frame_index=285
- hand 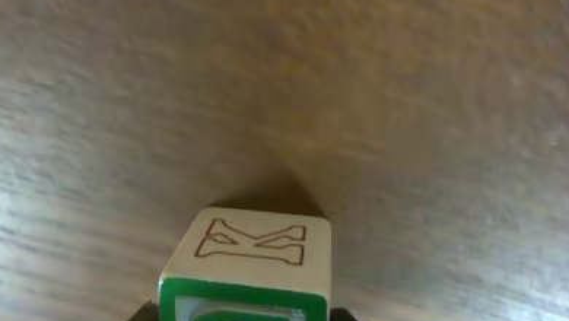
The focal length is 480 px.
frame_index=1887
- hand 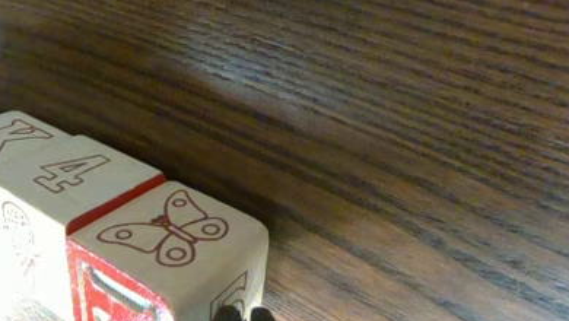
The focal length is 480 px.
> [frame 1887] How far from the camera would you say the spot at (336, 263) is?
Its depth is about 0.103 m.
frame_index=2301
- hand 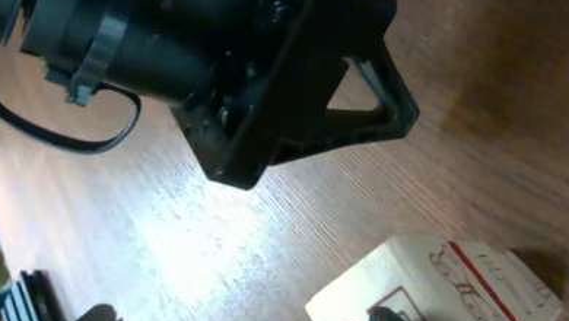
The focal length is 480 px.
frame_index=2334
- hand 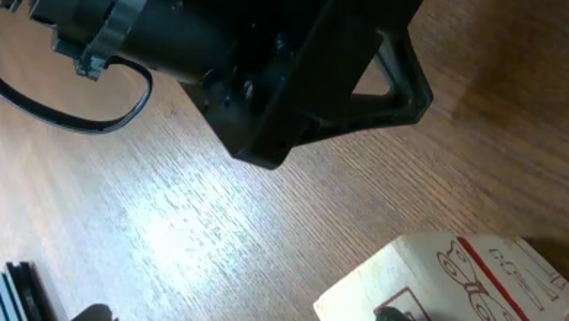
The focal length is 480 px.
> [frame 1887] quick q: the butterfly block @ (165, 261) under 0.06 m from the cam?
No.
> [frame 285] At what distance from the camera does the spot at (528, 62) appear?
Its depth is about 0.094 m.
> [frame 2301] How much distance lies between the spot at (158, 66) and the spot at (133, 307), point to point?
Just about 0.267 m.
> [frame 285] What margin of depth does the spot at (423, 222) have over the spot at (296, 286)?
Looks like 0.027 m.
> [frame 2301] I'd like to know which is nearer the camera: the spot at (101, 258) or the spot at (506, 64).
The spot at (506, 64) is closer to the camera.
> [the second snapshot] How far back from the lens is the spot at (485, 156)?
That's 0.081 m.
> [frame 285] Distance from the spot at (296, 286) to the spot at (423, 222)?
0.039 m
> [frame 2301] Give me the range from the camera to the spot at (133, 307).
About 0.348 m from the camera.
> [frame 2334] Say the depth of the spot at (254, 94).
Roughly 0.125 m.
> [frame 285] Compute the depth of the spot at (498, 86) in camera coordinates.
Somewhere near 0.095 m.
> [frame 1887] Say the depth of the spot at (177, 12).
Somewhere near 0.099 m.
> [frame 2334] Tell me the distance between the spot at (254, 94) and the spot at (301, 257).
Roughly 0.149 m in a straight line.
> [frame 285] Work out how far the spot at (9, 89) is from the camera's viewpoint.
Roughly 0.104 m from the viewpoint.
